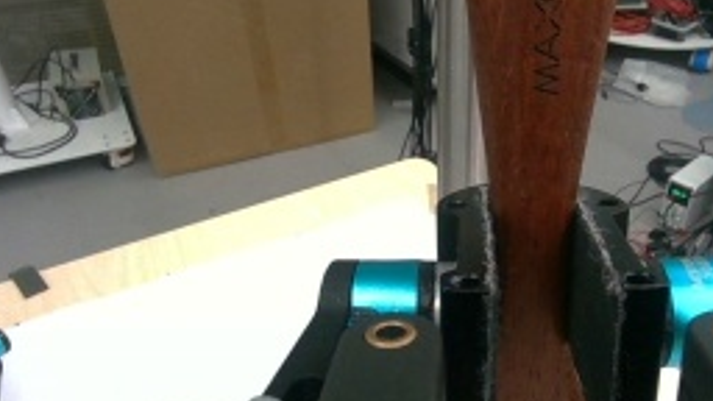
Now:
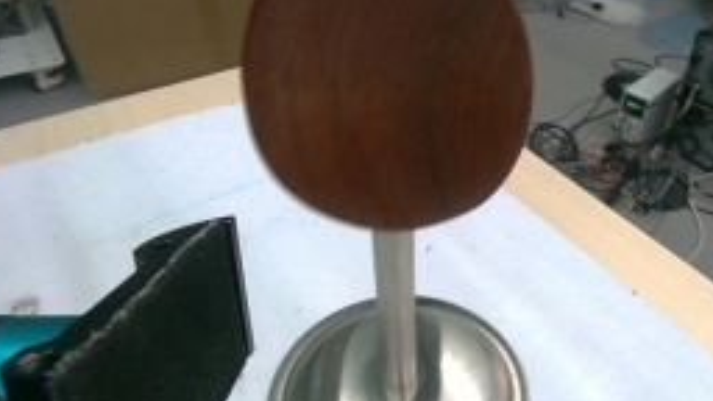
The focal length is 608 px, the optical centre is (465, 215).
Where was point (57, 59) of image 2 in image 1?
[129, 140]
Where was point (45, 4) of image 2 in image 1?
[122, 85]
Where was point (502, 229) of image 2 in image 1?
hidden
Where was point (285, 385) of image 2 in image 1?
out of view
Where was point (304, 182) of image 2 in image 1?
out of view
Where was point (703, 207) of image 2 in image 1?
out of view
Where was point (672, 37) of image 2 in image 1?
out of view
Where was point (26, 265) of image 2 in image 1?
out of view
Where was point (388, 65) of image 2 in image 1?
out of view
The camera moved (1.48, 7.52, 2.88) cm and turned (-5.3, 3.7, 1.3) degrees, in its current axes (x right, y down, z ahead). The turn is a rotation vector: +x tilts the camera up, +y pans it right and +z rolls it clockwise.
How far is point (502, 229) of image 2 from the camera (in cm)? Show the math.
Match in image 1: hidden, so can't triangulate
Depth ≈ 46.5 cm
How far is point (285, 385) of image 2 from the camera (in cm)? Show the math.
Match in image 1: out of view, so can't triangulate
Depth ≈ 34.7 cm
